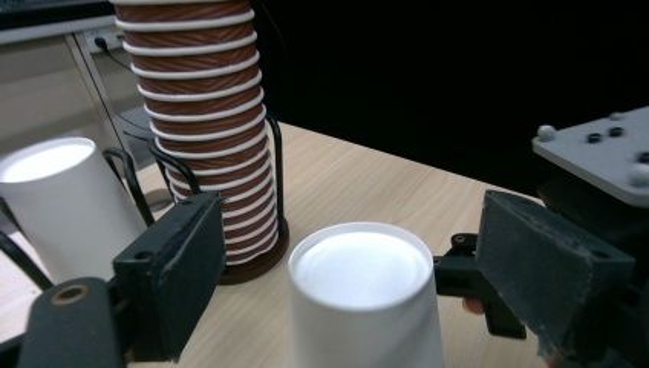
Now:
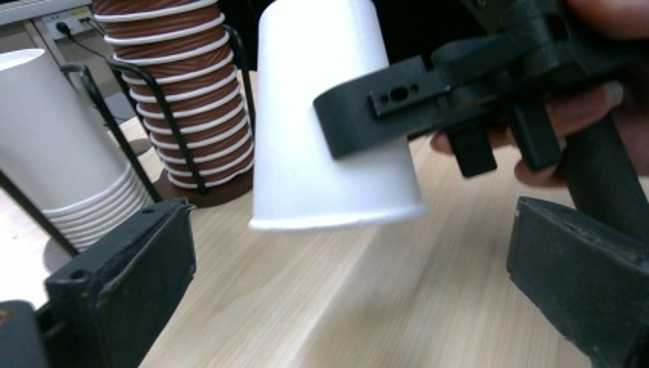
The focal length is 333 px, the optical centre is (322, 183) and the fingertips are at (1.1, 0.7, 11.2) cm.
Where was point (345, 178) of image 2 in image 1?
out of view
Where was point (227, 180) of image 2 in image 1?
[248, 259]
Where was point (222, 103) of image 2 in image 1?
[254, 192]
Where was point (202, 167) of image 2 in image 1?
[228, 248]
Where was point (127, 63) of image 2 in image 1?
[169, 155]
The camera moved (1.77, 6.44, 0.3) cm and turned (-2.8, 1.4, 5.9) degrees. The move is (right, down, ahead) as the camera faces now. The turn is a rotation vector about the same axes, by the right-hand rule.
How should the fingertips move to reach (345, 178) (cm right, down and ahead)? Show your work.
Same point in image 1: out of view, so can't triangulate
Estimated depth ≈ 11.6 cm
Right of the camera = (x - centre x) · depth / focal length = (345 - 322) · 11.6 / 333 = 0.8 cm
Down from the camera = (y - centre y) · depth / focal length = (178 - 183) · 11.6 / 333 = -0.2 cm
Offset = (right, down, depth) - fingertips = (0.8, -0.2, 11.6) - (1.1, 0.7, 11.2) = (-0.3, -0.9, 0.4) cm
Is that point where the fingertips would close? maybe
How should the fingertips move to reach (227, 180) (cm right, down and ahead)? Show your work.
Same point in image 1: (248, 259)
Lens distortion: small
Corrected for the turn = (248, 259) rotated by (2.8, -1.4, -5.9) degrees = (248, 250)
Shift in y = 250 - 180 = 70 px
Pixels from centre = 250 - 183 = 67 px
Depth = (focal length · move down - pixels from centre · move ahead) / shift = (333 · 6.44 - 67 · 0.3) / 70 = (2144.52 - 20.1) / 70 = 2124.42 / 70 = 30.3 cm
Right of the camera = (x - centre x) · depth / focal length = (227 - 322) · 30.3 / 333 = -8.6 cm
Down from the camera = (y - centre y) · depth / focal length = (180 - 183) · 30.3 / 333 = -0.3 cm
Offset = (right, down, depth) - fingertips = (-8.6, -0.3, 30.3) - (1.1, 0.7, 11.2) = (-9.7, -1.0, 19.1) cm
Is that point where the fingertips would close? no
